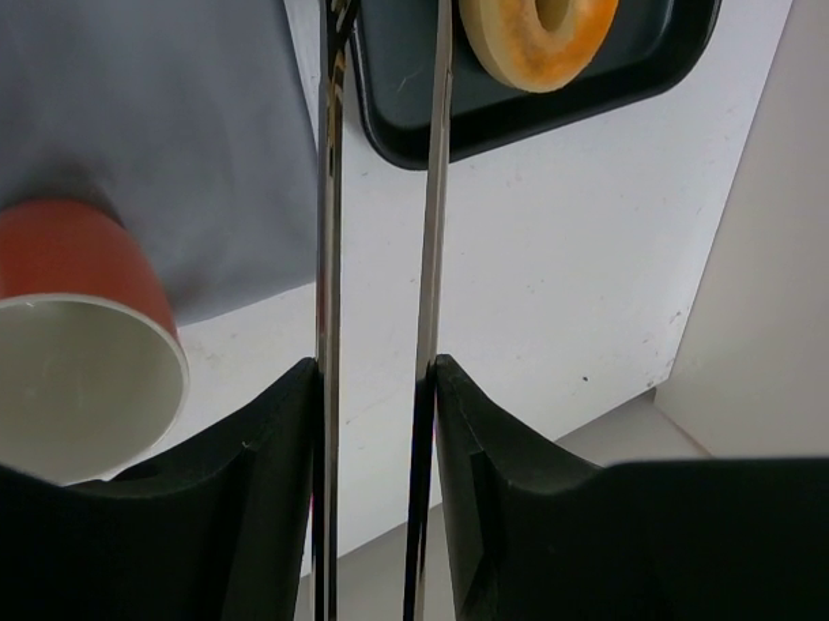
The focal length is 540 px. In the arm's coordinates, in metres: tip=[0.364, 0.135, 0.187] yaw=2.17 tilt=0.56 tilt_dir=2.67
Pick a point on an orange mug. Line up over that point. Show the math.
Orange mug: at (74, 365)
Spot straight below the gripper: (231, 178)
Gap right in the image ≈ -0.086 m
Gap up in the image ≈ -0.046 m
Image right, in the arm's axes = (cos(yaw), sin(yaw)) = (cos(2.17), sin(2.17)) = (-0.564, 0.826)
Image up, in the arm's axes = (-sin(yaw), cos(yaw)) = (-0.826, -0.564)
Move = gap right × image right + gap up × image up = -0.086 × (-0.564, 0.826) + (-0.046) × (-0.826, -0.564) = (0.086, -0.045) m
New position = tip + move = (0.364, 0.135) + (0.086, -0.045) = (0.450, 0.090) m
Length of the move = √(0.086² + (-0.045)²) = 0.097 m
Already lined up (within 0.02 m)? 0.097 ≥ 0.02, so no
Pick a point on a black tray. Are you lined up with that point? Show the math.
Black tray: at (670, 4)
Spot straight below the gripper: (231, 178)
Gap right in the image ≈ 0.284 m
Gap up in the image ≈ 0.057 m
Image right, in the arm's axes = (cos(yaw), sin(yaw)) = (cos(2.17), sin(2.17)) = (-0.564, 0.826)
Image up, in the arm's axes = (-sin(yaw), cos(yaw)) = (-0.826, -0.564)
Move = gap right × image right + gap up × image up = 0.284 × (-0.564, 0.826) + 0.057 × (-0.826, -0.564) = (-0.207, 0.202) m
New position = tip + move = (0.364, 0.135) + (-0.207, 0.202) = (0.157, 0.337) m
Length of the move = √((-0.207)² + 0.202²) = 0.289 m
Lined up (within 0.02 m)? 0.289 ≥ 0.02, so no
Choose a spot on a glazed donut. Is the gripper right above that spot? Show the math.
Glazed donut: at (537, 22)
Spot straight below the gripper: (231, 178)
Gap right in the image ≈ 0.148 m
Gap up in the image ≈ 0.061 m
Image right, in the arm's axes = (cos(yaw), sin(yaw)) = (cos(2.17), sin(2.17)) = (-0.564, 0.826)
Image up, in the arm's axes = (-sin(yaw), cos(yaw)) = (-0.826, -0.564)
Move = gap right × image right + gap up × image up = 0.148 × (-0.564, 0.826) + 0.061 × (-0.826, -0.564) = (-0.134, 0.088) m
New position = tip + move = (0.364, 0.135) + (-0.134, 0.088) = (0.230, 0.223) m
Length of the move = √((-0.134)² + 0.088²) = 0.160 m
Lined up (within 0.02 m)? 0.160 ≥ 0.02, so no
